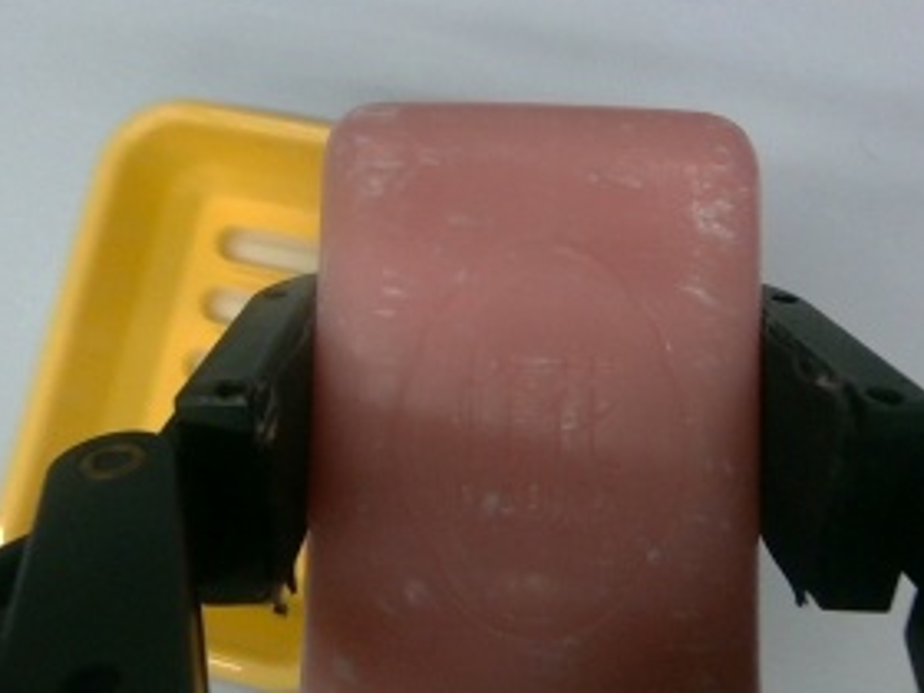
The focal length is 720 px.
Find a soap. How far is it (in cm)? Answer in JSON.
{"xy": [532, 499], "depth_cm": 7.0}
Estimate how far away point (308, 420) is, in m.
0.076
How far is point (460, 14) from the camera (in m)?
0.215
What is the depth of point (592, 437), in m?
0.070
